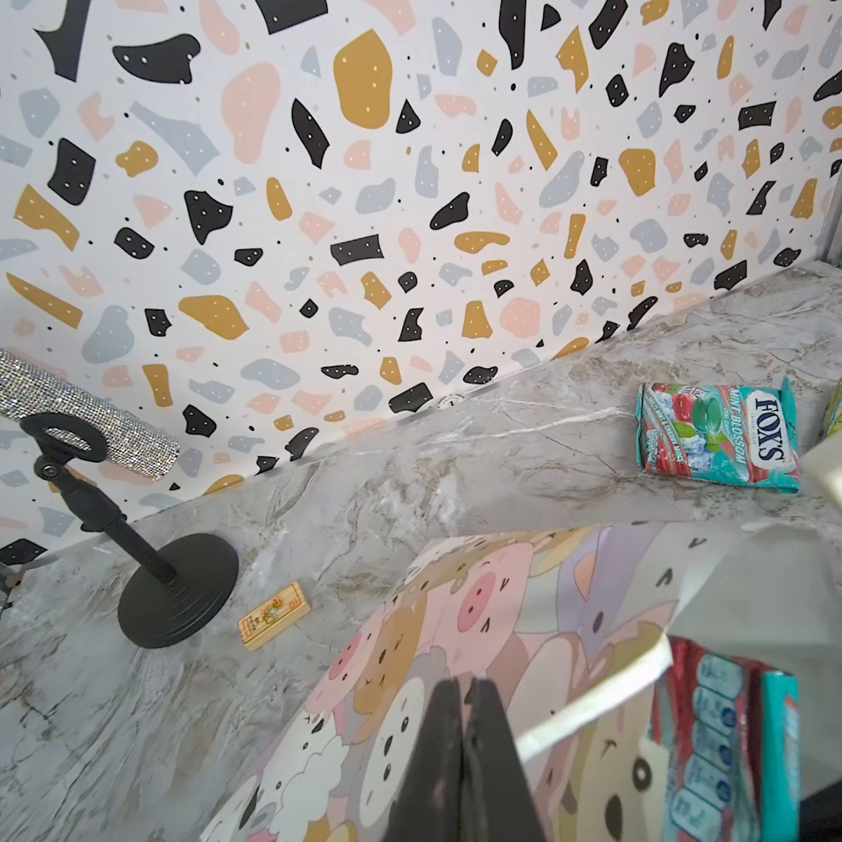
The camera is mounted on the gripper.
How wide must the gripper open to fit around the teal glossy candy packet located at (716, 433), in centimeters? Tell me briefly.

The teal glossy candy packet located at (716, 433) is roughly 14.6 cm across.

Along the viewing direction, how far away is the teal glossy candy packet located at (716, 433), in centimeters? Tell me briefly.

From the lens, the teal glossy candy packet located at (716, 433) is about 45.7 cm away.

